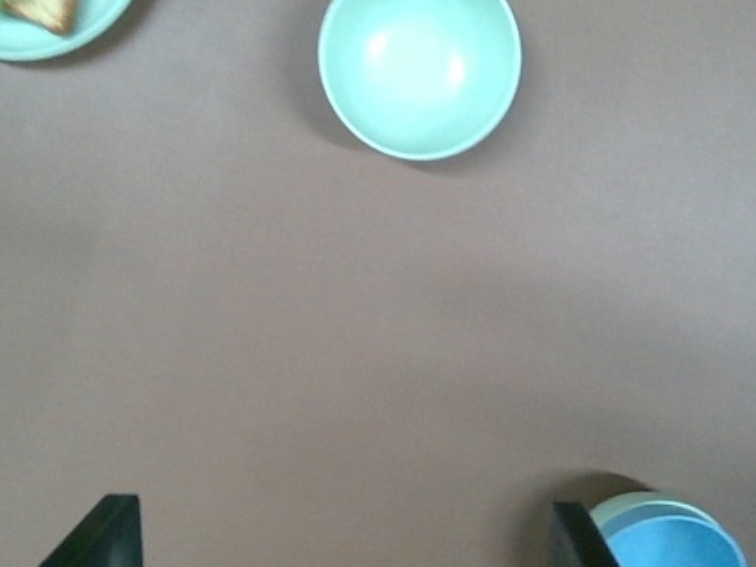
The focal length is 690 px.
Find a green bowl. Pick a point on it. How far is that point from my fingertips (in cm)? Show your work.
Where the fingertips would meet: at (345, 538), depth ≈ 16.4 cm
Green bowl: at (421, 45), depth ≈ 50.4 cm
Ahead = object depth - fingertip depth = 50.4 - 16.4 = 34.0 cm
Right of the fingertips ≈ 3.4 cm
Down from the fingertips ≈ -23.1 cm
Total distance = sqrt(ahead^2 + right^2 + down^2) = sqrt(34.0^2 + 3.4^2 + (-23.1)^2) = 41.2 cm
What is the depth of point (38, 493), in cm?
55.7
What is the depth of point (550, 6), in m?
0.515
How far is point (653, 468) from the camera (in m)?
0.585
